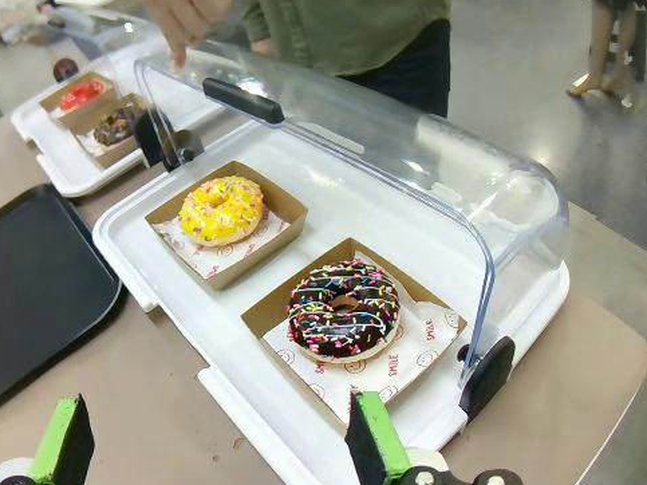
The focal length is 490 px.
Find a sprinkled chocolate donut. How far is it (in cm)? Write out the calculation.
Location: (327, 330)
Edge pixels: (288, 308), (398, 308)
Span in pixels = 398 - 288 = 110 px
Actual span ≈ 8.9 cm
Depth = focal length · actual span / span in pixels = 490 · 8.9 / 110 = 39.6 cm
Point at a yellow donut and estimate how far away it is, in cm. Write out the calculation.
Location: (224, 209)
Edge pixels: (180, 222), (262, 201)
Span in pixels = √((262 - 180)² + (222 - 201)²) = 85 px
Actual span ≈ 9.0 cm
Depth = focal length · actual span / span in pixels = 490 · 9.0 / 85 = 51.9 cm
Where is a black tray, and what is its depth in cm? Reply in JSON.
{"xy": [15, 292], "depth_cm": 56.2}
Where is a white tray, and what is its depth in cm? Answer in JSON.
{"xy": [300, 444], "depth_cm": 35.1}
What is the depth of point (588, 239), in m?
1.29
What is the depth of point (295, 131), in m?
0.32
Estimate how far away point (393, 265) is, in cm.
41.0
